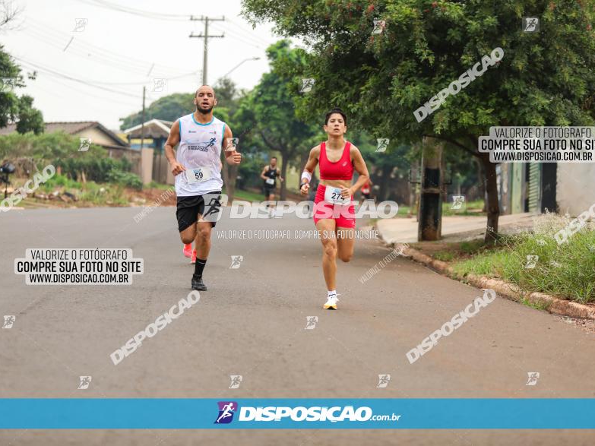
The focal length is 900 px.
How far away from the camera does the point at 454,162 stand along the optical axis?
29.1 m

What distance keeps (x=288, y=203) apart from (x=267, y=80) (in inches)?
582

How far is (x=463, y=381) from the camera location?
612 centimetres

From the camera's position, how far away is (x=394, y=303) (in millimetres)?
9911

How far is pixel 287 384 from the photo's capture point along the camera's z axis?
587 centimetres

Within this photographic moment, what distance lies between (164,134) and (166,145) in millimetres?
66313

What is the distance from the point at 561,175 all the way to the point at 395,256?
8.44 meters

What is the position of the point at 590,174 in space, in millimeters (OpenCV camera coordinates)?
(7322, -1217, 22392)

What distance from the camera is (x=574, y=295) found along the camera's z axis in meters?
10.00

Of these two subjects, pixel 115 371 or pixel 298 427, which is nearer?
pixel 298 427

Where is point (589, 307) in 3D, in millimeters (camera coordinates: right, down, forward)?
(3090, 893, 9476)

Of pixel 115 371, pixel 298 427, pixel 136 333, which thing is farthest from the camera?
pixel 136 333

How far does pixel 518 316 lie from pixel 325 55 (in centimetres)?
779

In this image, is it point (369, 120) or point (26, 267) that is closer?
point (26, 267)

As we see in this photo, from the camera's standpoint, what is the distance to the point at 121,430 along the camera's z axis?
16.2 feet

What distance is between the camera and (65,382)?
576 cm

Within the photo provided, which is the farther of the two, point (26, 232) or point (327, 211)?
point (26, 232)

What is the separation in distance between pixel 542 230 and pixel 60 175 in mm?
33566

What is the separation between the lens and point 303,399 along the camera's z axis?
5.53 metres

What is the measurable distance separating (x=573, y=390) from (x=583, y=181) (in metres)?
17.6

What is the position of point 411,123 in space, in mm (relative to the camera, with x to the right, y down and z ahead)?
(1833, -1601, 14419)

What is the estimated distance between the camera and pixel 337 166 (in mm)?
9301

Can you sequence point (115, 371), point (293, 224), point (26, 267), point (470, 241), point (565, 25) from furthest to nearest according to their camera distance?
point (293, 224) → point (470, 241) → point (565, 25) → point (26, 267) → point (115, 371)
